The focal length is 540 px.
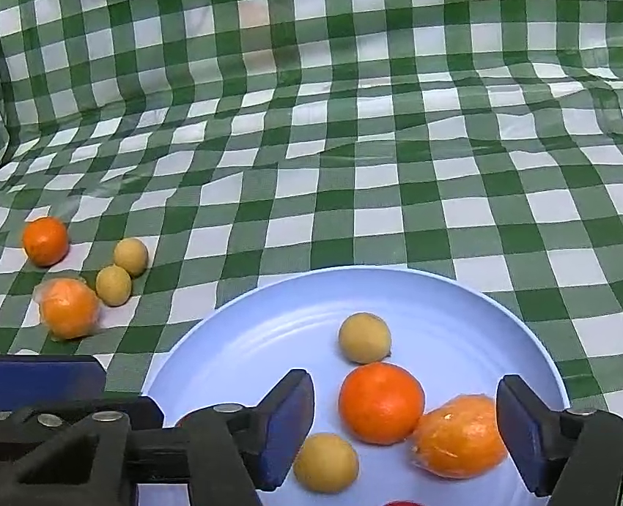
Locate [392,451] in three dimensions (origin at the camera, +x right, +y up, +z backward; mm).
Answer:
(35, -92, -241)

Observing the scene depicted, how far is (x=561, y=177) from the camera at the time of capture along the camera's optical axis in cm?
38.0

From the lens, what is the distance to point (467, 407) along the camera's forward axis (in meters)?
0.221

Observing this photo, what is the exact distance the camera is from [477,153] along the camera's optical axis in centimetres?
42.6

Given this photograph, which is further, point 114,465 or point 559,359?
point 559,359

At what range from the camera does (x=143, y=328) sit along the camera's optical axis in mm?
349

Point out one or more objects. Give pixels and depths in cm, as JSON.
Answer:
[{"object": "light blue plate", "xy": [470, 329], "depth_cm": 27.7}]

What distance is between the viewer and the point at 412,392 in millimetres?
237

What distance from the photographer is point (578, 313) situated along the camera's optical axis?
11.43 inches

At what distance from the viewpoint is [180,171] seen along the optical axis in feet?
1.596

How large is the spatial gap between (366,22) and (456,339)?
0.400 meters

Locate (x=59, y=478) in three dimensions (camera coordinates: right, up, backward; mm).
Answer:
(-42, -36, -77)

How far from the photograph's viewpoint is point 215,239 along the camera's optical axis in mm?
401

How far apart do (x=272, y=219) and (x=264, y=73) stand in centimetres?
25.3

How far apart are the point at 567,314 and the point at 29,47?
2.109ft

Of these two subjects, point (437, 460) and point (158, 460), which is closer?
point (158, 460)

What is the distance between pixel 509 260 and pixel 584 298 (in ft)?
0.182

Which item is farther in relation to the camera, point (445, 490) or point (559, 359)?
point (559, 359)
